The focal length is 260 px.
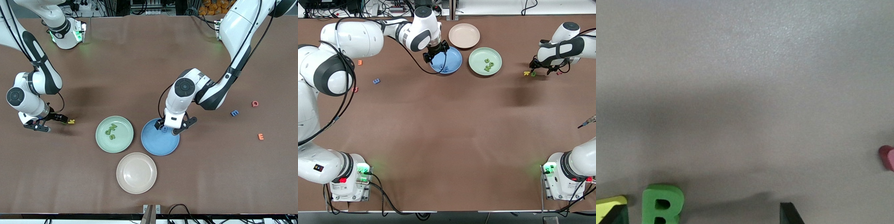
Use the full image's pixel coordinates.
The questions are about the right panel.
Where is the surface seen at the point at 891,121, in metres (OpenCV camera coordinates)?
(0.091, 0.006, 0.168)

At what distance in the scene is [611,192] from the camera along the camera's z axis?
0.157 meters

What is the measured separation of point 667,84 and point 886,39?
5.22 inches

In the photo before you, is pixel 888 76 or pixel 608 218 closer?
pixel 608 218

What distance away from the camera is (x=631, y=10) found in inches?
5.55

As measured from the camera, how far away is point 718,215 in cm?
16.7

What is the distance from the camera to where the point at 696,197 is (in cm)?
16.4

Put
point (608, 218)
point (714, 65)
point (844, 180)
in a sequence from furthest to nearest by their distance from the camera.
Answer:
point (844, 180), point (714, 65), point (608, 218)

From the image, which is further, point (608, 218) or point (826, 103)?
point (826, 103)

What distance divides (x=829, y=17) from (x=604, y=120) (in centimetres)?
14.8

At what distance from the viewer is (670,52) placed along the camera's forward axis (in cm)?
14.7

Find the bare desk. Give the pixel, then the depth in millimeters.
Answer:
(727, 40), 150 millimeters

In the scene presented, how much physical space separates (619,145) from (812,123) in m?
0.121

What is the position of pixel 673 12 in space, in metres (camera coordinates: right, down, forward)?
(-0.041, -0.057, 0.144)

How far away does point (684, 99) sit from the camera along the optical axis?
15.2 cm

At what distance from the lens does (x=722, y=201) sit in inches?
6.53

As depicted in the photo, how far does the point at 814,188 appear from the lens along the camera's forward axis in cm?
17.1

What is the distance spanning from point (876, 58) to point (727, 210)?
132 millimetres
